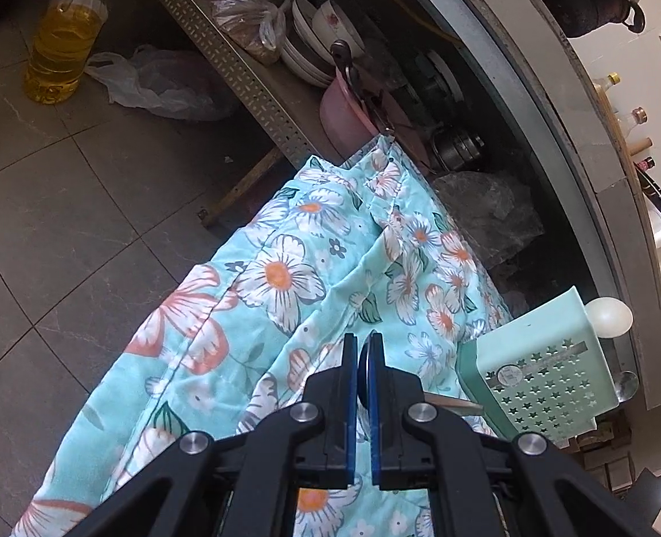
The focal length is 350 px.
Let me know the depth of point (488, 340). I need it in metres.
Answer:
Approximately 0.33 metres.
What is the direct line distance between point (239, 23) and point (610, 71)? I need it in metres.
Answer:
approx 0.95 metres
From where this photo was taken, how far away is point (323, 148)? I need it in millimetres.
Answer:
About 584 millimetres.
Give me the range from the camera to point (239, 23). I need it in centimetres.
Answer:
Somewhere near 51 centimetres.
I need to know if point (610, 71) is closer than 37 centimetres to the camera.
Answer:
No.
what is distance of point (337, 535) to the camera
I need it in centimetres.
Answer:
That's 15 centimetres.
